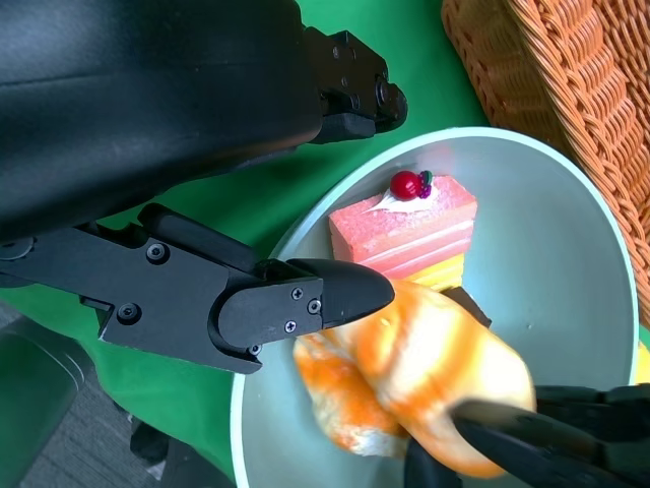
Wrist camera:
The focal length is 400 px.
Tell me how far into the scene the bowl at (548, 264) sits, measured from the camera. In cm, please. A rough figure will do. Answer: about 22 cm
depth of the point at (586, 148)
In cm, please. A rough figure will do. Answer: about 19 cm
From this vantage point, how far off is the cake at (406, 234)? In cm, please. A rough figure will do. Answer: about 17 cm
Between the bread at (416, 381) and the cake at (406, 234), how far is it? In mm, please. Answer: about 61 mm
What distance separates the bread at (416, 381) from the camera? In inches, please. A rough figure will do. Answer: about 6 in
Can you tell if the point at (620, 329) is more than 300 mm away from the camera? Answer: no
